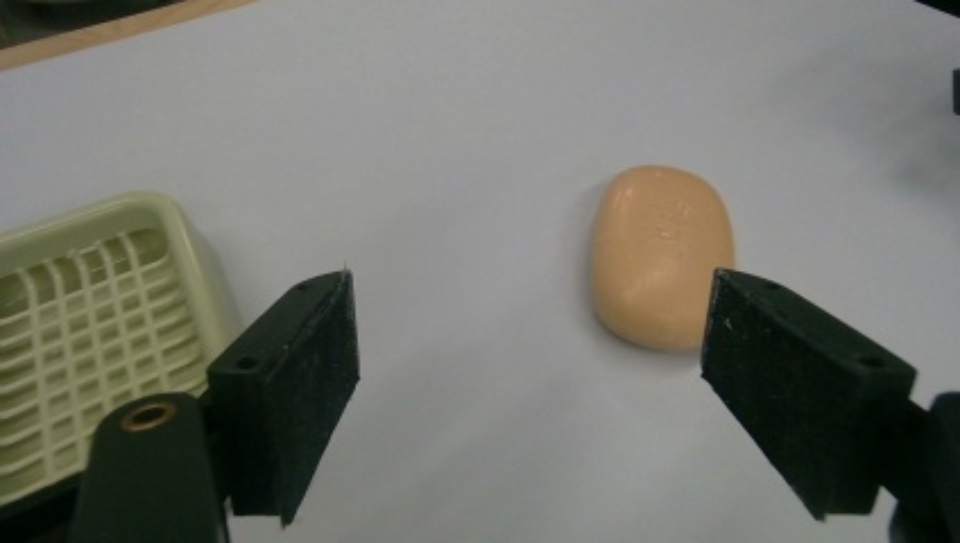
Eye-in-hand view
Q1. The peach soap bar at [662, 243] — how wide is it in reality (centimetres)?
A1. 5.5 cm or so.

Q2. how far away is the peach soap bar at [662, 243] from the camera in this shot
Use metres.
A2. 0.190 m, roughly.

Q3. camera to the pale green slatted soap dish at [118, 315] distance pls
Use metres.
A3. 0.176 m from the camera.

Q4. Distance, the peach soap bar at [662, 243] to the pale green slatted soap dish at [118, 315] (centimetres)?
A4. Roughly 20.4 cm in a straight line.

